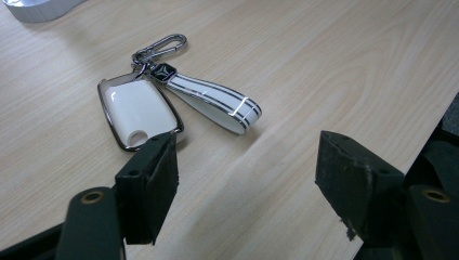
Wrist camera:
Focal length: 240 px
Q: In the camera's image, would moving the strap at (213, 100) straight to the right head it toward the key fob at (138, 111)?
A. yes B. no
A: B. no
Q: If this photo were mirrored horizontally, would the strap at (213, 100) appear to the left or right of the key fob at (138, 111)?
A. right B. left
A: B. left
